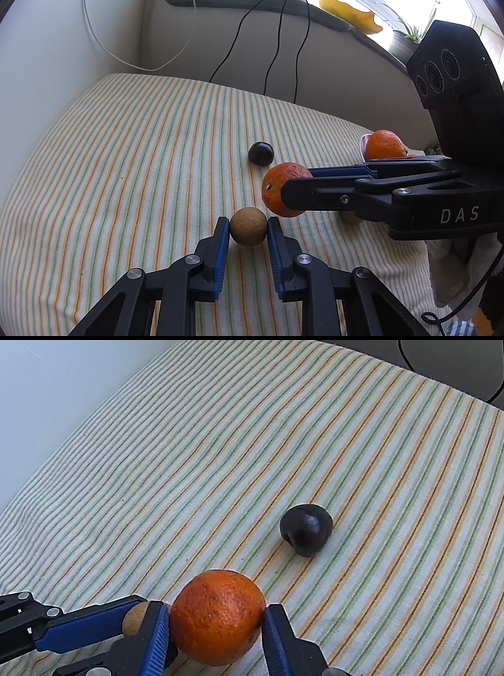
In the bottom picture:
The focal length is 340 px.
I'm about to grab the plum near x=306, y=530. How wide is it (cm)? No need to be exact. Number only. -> 2
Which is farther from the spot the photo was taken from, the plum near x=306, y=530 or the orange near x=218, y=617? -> plum
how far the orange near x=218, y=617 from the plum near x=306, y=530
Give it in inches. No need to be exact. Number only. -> 2
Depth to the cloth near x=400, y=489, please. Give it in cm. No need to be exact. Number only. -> 15
